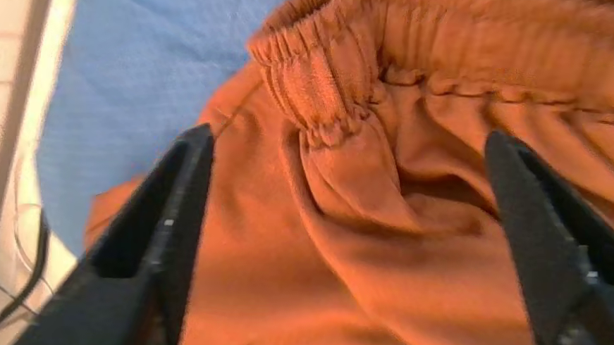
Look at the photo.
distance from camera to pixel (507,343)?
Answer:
16.2 cm.
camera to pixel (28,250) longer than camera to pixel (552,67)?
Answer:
Yep.
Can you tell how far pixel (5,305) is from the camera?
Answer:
140.7 cm.
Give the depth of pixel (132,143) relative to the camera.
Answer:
27.9 cm.
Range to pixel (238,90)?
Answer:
21.8 cm.
